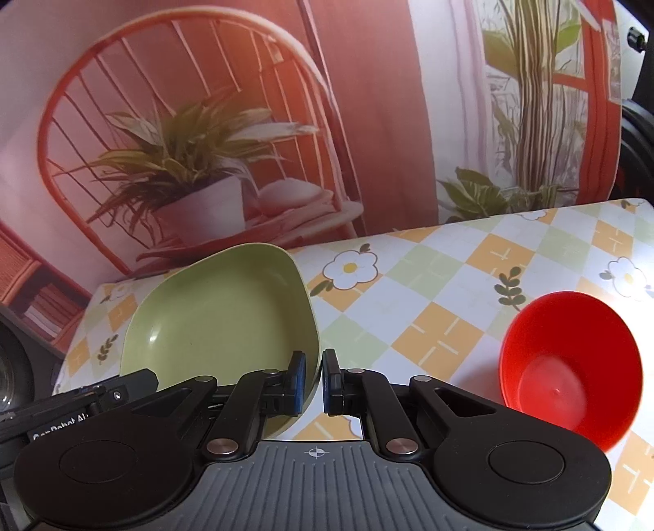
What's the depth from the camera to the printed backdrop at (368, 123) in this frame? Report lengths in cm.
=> Depth: 33.3 centimetres.
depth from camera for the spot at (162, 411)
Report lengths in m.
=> The depth is 0.073 metres.
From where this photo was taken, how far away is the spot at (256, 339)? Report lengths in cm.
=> Around 17.6 centimetres.
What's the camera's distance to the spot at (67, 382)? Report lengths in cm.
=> The depth is 33.2 centimetres.
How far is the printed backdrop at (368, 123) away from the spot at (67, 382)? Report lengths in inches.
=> I get 22.0 inches.
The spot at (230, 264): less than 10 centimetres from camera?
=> No
